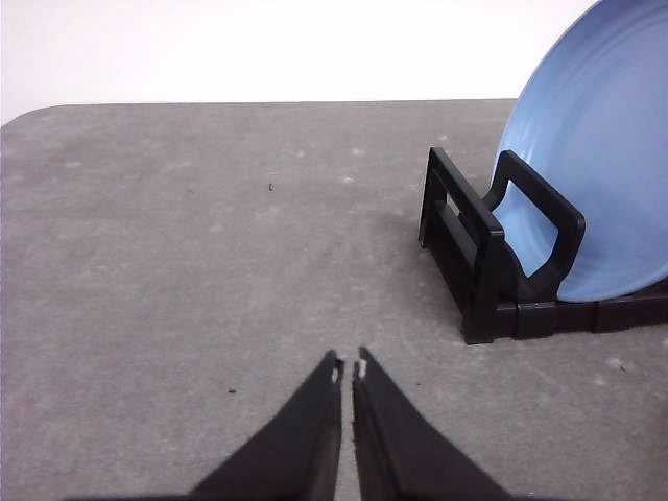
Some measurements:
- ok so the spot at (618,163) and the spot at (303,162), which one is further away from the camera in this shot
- the spot at (303,162)
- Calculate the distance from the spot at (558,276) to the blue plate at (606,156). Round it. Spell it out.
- ten centimetres
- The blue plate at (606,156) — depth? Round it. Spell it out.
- thirty-one centimetres
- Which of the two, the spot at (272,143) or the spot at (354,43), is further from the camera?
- the spot at (354,43)
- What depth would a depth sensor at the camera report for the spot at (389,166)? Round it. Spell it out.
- fifty-one centimetres
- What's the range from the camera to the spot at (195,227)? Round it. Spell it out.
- forty centimetres
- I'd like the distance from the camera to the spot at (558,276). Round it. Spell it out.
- twenty-seven centimetres
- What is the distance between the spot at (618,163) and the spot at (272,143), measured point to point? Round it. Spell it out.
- thirty-seven centimetres
